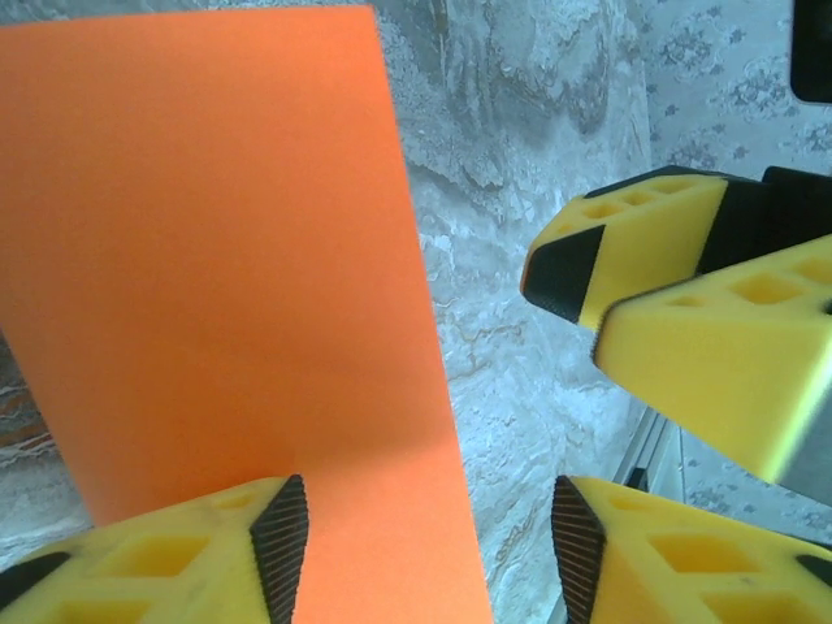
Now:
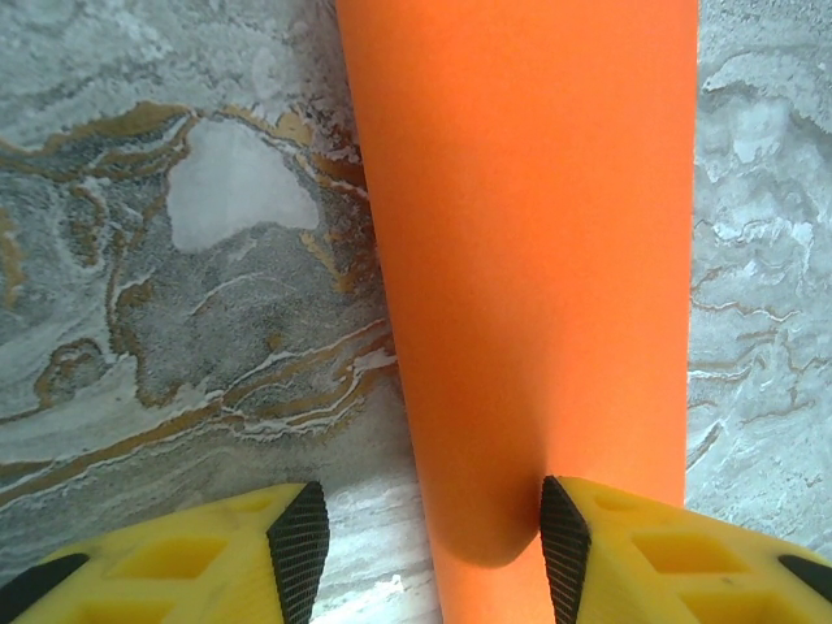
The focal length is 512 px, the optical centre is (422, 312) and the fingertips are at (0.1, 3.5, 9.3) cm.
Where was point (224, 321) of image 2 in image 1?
out of view
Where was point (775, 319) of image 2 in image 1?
[441, 305]
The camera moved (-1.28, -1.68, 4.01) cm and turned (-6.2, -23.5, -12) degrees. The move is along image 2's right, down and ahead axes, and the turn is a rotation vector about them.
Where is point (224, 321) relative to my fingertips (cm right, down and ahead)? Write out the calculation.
In image 1: out of view, so can't triangulate
Depth by eye ≈ 7.8 cm
Right of the camera = (x - centre x) × depth / focal length = (224 - 422) × 7.8 / 512 = -3.0 cm
Down from the camera = (y - centre y) × depth / focal length = (321 - 312) × 7.8 / 512 = 0.1 cm
From the fingertips = (right, down, depth) - fingertips = (-3.0, 0.1, 7.8) - (0.1, 3.5, 9.3) = (-3.1, -3.4, -1.5) cm
If I closed now, would that point be between the fingertips? no
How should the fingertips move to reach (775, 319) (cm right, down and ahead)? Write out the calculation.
In image 1: (441, 305)
Lens distortion: small
With the camera's turn undone = (441, 305) rotated by (6.2, 23.5, 12) degrees = (675, 274)
Disparity in x = 675 - 775 = -100 px
Pixels from centre = 675 - 422 = 253 px
Depth = (focal length × move right - pixels from centre × move ahead) / disparity = (512 × (-1.28) - 253 × 4.01) / (-100) = (-655.36 - 1014.53) / (-100) = -1669.89 / (-100) = 16.7 cm
Right of the camera ≈ 11.7 cm
Down from the camera ≈ 0.2 cm
From the fingertips = (right, down, depth) - fingertips = (11.7, 0.2, 16.7) - (0.1, 3.5, 9.3) = (11.6, -3.3, 7.4) cm
If I closed now, would that point be between the fingertips? no
